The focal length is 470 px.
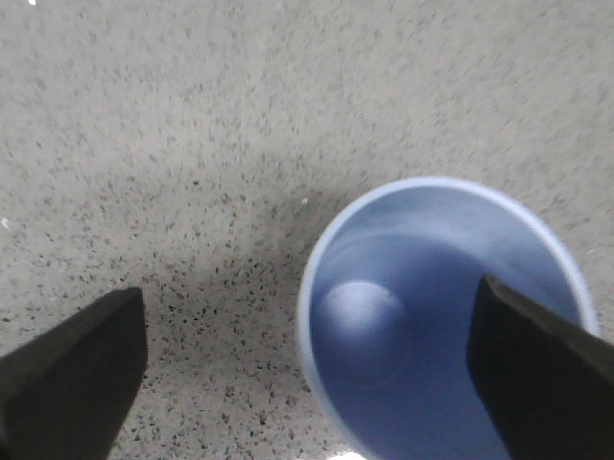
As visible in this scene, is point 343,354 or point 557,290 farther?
point 343,354

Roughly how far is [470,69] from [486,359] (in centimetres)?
21.7

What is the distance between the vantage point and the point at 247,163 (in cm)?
24.0

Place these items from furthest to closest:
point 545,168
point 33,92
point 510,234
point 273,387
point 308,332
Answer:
1. point 545,168
2. point 33,92
3. point 273,387
4. point 510,234
5. point 308,332

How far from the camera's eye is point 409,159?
9.88 inches

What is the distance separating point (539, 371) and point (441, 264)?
10.0 cm

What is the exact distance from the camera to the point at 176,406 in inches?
8.00

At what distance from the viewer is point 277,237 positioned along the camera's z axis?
9.07 inches

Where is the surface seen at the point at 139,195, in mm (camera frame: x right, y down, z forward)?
(-81, -6, 229)

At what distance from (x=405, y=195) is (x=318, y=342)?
0.348ft

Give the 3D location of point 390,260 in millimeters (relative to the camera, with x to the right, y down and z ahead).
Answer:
(35, 22, 200)

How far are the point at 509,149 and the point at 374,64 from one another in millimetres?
88

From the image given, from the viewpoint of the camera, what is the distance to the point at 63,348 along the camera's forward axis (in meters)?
0.072

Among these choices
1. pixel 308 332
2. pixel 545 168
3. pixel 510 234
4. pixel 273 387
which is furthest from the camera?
pixel 545 168

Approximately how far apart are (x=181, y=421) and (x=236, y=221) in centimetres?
9.1

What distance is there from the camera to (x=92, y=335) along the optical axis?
0.078 meters

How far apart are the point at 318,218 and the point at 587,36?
207mm

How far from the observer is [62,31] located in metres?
0.251

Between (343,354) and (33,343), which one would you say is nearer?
(33,343)

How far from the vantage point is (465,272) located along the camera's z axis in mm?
169

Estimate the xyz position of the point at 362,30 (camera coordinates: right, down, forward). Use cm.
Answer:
(3.1, -10.3, 27.3)

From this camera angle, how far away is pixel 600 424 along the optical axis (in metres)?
0.068

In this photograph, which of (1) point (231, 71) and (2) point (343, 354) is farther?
(1) point (231, 71)
